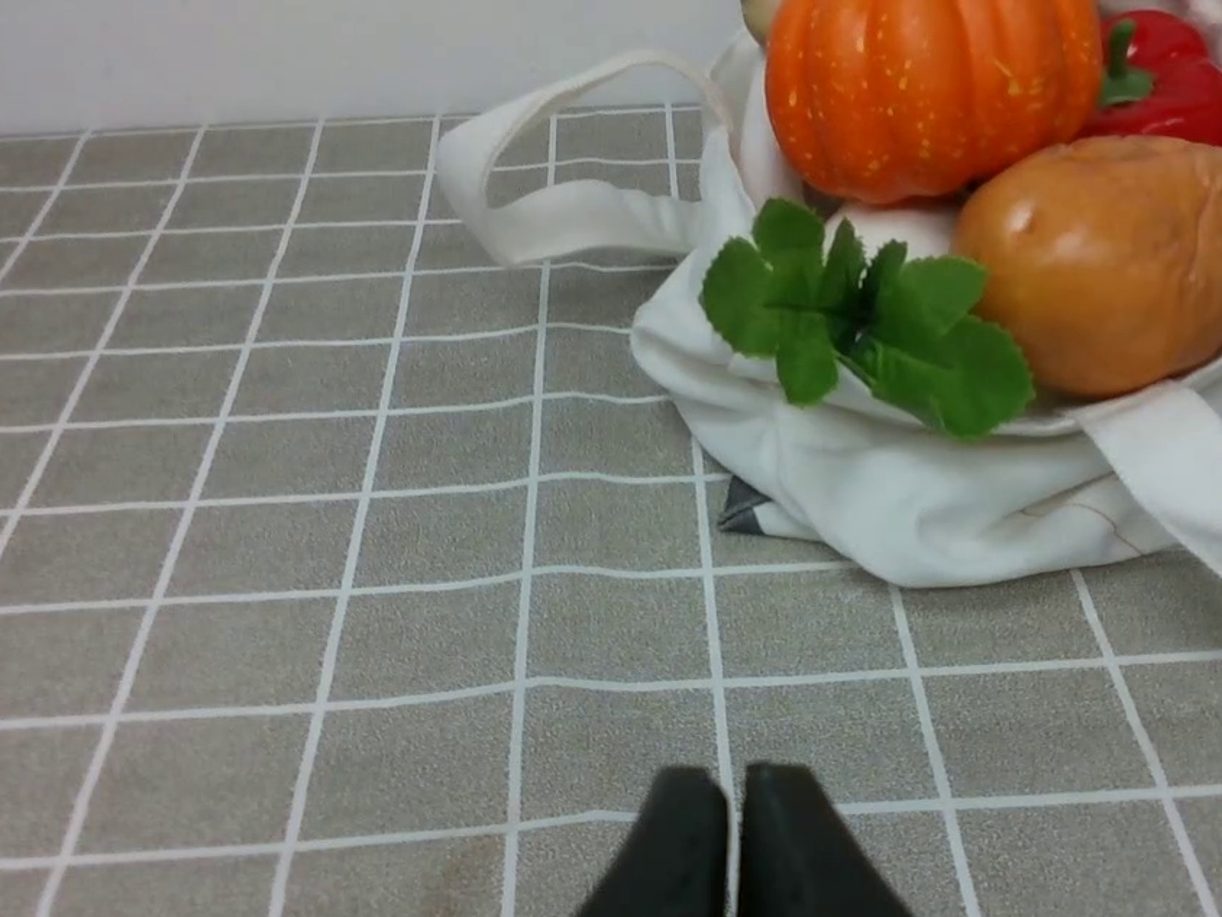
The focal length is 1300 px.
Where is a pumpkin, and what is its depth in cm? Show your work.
Location: (933, 87)
Endpoints: (766, 103), (1099, 103)
Apparent size = 1099 - 766 = 333 px
Actual size ~ 8.1 cm
Depth = focal length * actual size / apparent size = 1300 * 8.1 / 333 = 31.6 cm
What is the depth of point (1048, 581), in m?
0.335
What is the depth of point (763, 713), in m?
0.305
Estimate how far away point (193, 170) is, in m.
0.517
